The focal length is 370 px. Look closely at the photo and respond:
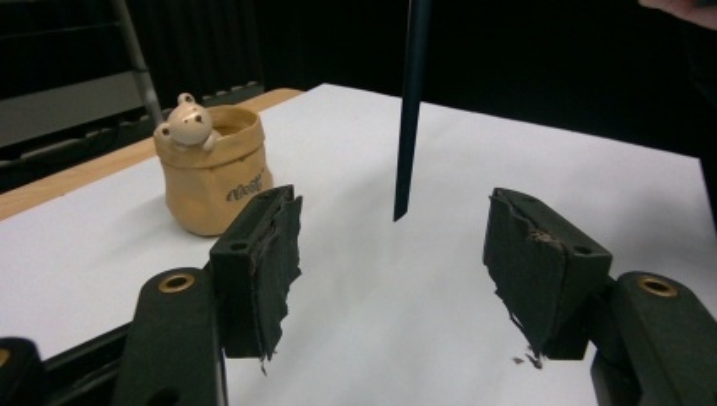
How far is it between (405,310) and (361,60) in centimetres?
89.6

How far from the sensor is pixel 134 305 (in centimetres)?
23.3

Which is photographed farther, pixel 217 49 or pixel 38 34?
pixel 217 49

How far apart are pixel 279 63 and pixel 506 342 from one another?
1.429m

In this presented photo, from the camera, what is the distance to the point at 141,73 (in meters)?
1.551

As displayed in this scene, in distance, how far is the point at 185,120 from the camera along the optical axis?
0.232 m

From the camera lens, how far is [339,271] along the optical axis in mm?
258

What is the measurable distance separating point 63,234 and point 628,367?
364 millimetres

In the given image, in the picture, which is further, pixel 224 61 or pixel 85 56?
pixel 224 61

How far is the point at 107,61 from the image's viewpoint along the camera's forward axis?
1.740 metres

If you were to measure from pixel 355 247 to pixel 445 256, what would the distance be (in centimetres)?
6.7

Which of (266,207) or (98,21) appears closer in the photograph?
(266,207)

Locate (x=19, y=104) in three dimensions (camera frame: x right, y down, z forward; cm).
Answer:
(-120.5, -35.3, 129.6)

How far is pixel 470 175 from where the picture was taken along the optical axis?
366 millimetres

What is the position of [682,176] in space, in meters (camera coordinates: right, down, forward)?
(0.325, -0.027, 0.365)

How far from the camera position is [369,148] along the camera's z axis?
416mm

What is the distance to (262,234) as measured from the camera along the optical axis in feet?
0.266

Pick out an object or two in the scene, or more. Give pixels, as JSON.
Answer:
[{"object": "stick", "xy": [410, 119]}]
